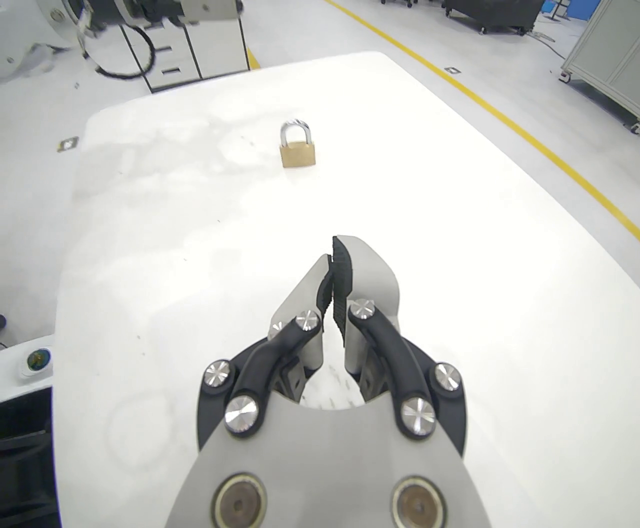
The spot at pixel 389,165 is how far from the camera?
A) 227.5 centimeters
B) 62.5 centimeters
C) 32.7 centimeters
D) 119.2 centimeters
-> C)
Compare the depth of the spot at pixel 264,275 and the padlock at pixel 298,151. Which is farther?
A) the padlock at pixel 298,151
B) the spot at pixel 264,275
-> A)
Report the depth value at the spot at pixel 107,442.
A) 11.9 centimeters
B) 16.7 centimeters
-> B)
